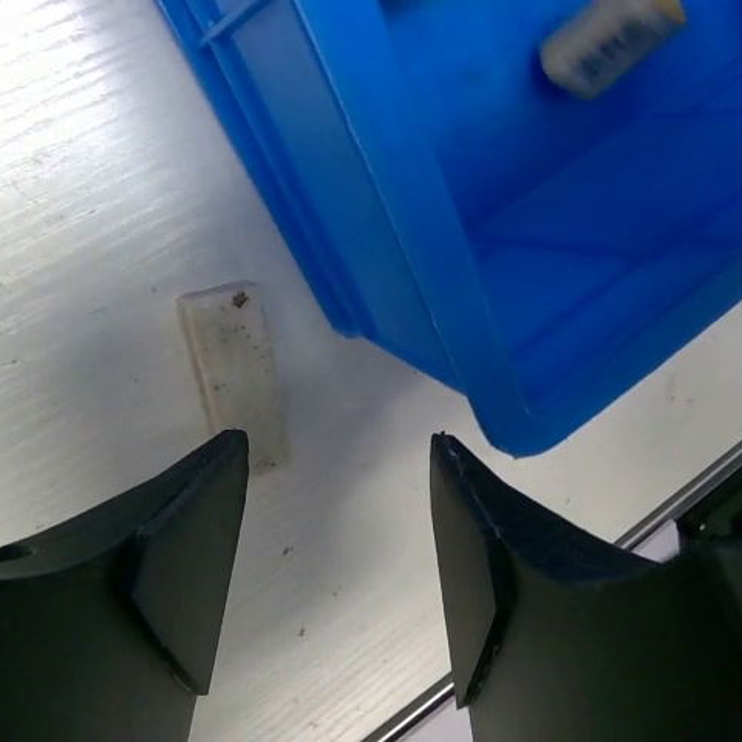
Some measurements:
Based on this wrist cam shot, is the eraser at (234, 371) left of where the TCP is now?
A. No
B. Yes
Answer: B
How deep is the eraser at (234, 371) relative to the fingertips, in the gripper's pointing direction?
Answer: 2.2 centimetres
